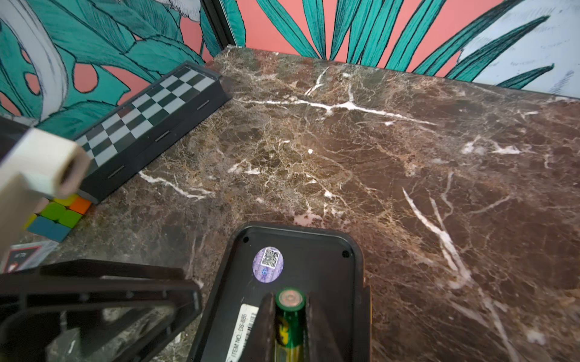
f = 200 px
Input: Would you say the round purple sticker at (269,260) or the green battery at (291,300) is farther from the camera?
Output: the round purple sticker
